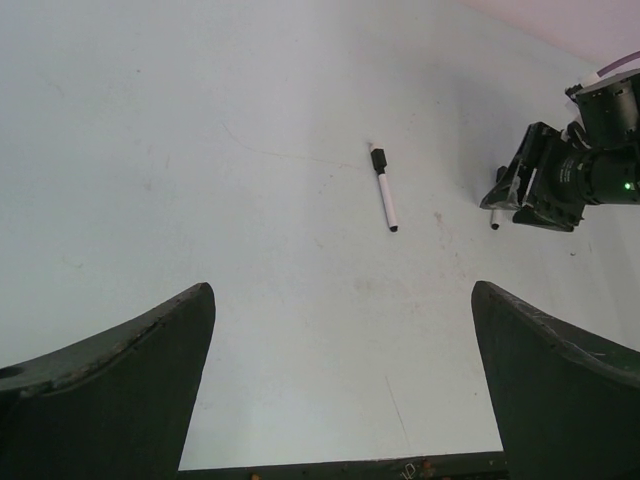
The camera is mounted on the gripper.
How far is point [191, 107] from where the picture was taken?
About 45.6 cm.
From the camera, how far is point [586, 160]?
About 41.7 cm.
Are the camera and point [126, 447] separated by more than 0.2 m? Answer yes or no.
No.
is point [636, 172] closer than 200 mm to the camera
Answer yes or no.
No.
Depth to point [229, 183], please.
About 44.0 cm.
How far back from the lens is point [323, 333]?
About 41.8 cm.
